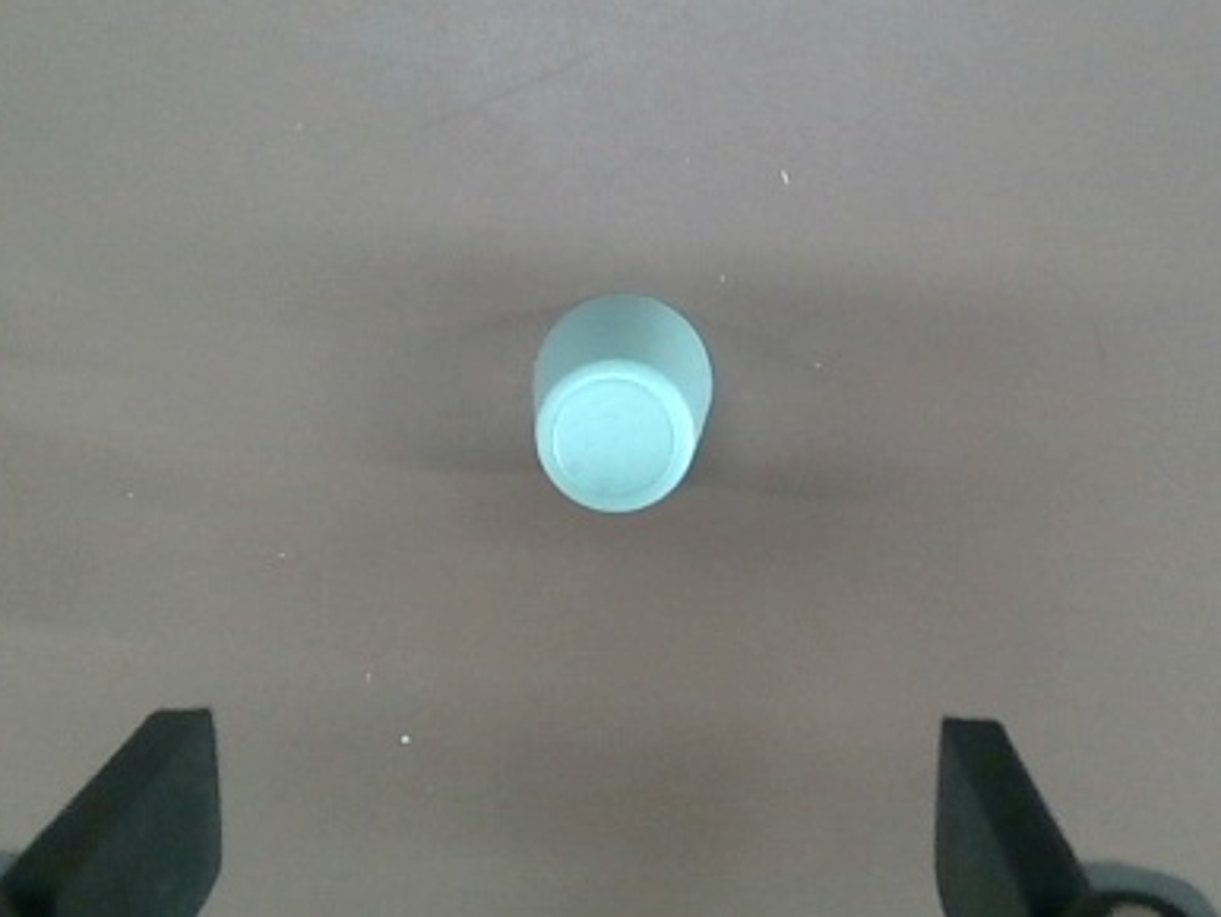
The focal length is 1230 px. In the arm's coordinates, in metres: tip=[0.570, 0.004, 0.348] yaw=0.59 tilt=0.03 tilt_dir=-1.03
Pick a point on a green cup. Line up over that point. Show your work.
Green cup: pixel (624, 403)
Where the gripper would land: (635, 360)
Error right in the image ~ -0.004 m
Error up in the image ~ -0.013 m
Image right, in the arm's axes = (cos(yaw), sin(yaw)) = (cos(0.59), sin(0.59)) = (0.831, 0.556)
Image up, in the arm's axes = (-sin(yaw), cos(yaw)) = (-0.556, 0.831)
Move = error right * image right + error up * image up = -0.004 * (0.831, 0.556) + (-0.013) * (-0.556, 0.831) = (0.004, -0.013) m
Goal = tip + move = (0.570, 0.004) + (0.004, -0.013) = (0.574, -0.009) m
Length of the move = sqrt(0.004**2 + (-0.013)**2) = 0.014 m
Lined up before the move (within 0.02 m)? 0.014 < 0.02, so yes
